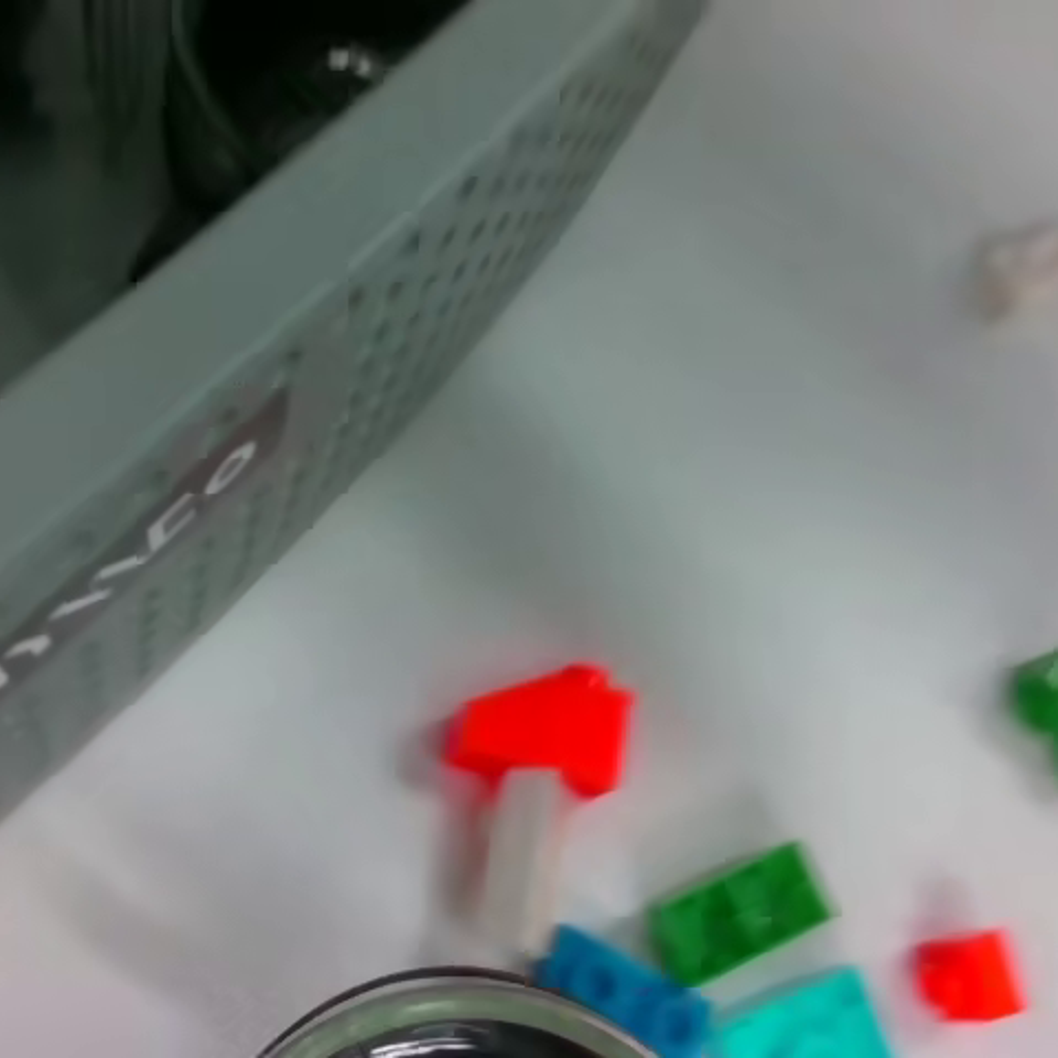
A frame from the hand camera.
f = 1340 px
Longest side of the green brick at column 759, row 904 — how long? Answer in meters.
0.032m
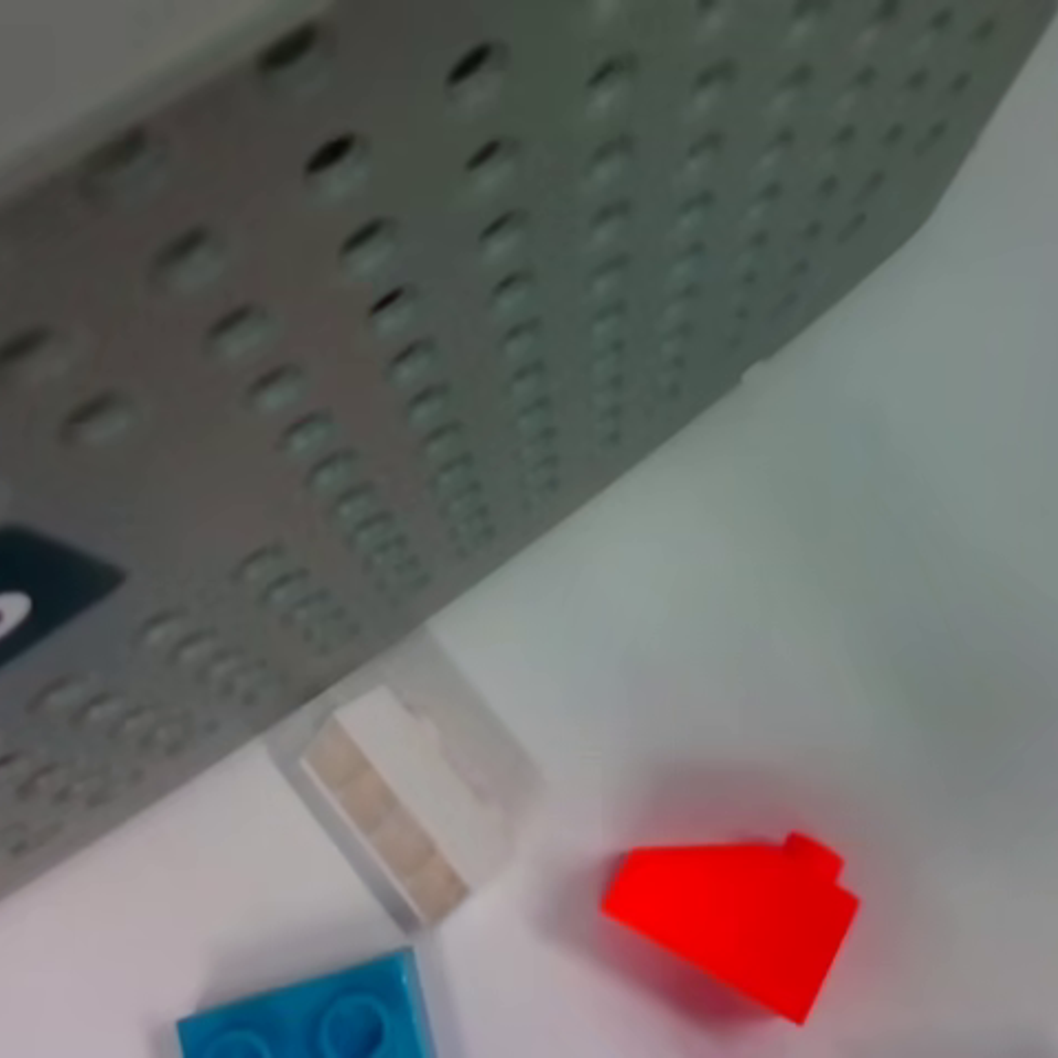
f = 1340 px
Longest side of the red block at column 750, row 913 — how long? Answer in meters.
0.027m
